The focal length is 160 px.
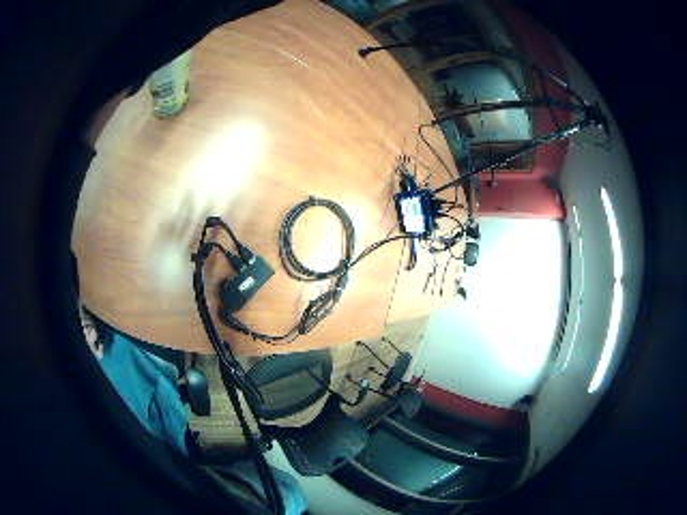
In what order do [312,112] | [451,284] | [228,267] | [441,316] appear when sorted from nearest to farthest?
[228,267], [312,112], [451,284], [441,316]

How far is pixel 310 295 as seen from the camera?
297 mm

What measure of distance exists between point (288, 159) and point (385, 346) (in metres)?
2.438

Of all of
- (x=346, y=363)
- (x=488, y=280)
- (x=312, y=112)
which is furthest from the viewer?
(x=488, y=280)

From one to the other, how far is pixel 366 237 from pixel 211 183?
0.316 m

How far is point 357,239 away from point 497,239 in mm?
2797

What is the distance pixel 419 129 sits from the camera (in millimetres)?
531

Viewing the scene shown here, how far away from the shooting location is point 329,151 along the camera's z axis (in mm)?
295

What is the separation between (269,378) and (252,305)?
3.054 ft

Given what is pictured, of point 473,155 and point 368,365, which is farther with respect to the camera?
point 368,365

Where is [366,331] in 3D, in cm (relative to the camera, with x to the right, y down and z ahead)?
(4.7, 22.9, 41.2)

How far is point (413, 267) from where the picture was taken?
1.700 feet

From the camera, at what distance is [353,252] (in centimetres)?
33.4

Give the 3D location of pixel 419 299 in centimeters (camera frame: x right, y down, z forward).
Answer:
(28.7, 20.8, 60.7)

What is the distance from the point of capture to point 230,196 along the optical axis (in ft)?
0.644

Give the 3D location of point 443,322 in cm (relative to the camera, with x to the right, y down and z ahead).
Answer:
(175.3, 139.3, 256.3)

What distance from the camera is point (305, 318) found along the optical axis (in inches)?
10.48

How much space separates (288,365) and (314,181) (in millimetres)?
1075

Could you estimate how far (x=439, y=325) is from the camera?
8.607ft

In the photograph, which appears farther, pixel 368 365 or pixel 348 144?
pixel 368 365

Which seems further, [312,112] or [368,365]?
[368,365]

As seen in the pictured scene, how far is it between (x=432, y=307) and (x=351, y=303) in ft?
1.868

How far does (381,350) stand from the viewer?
198.8 centimetres
